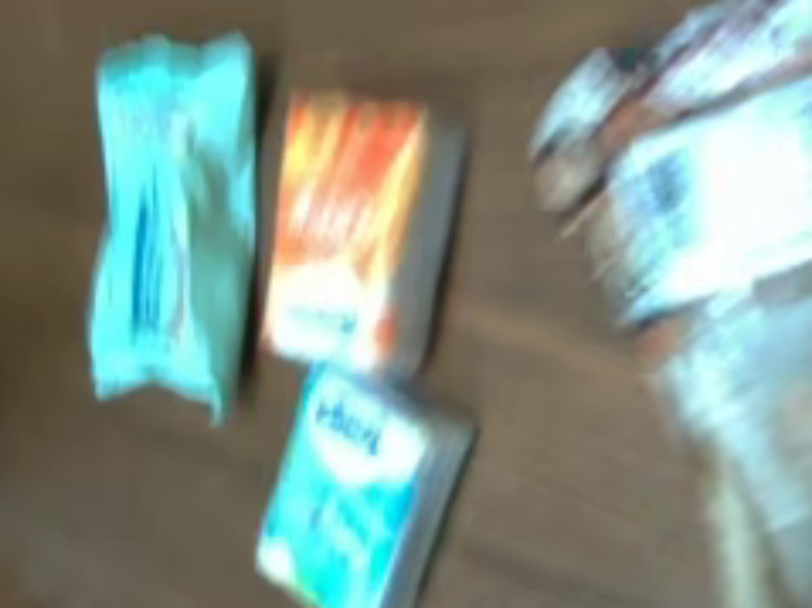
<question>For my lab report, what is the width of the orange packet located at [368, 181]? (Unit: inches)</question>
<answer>Around 2.1 inches.</answer>
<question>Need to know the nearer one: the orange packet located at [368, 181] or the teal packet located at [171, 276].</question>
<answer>The orange packet.</answer>
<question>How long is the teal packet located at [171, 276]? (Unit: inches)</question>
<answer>Around 4.7 inches.</answer>
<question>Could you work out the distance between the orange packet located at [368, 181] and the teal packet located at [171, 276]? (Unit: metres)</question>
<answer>Around 0.098 metres.</answer>
